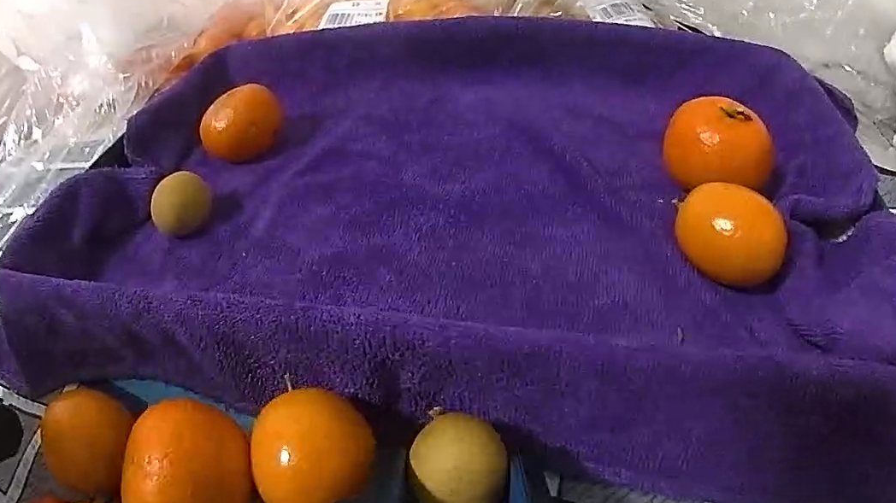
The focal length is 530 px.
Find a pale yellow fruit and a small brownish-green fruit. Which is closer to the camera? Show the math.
Pale yellow fruit: pixel (456, 467), depth ≈ 10.8 cm
Small brownish-green fruit: pixel (181, 204), depth ≈ 18.8 cm
Compare the depths: 10.8 < 18.8
Closer to the camera: pale yellow fruit
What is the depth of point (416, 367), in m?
0.116
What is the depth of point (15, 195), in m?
0.269
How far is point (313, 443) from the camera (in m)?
0.109
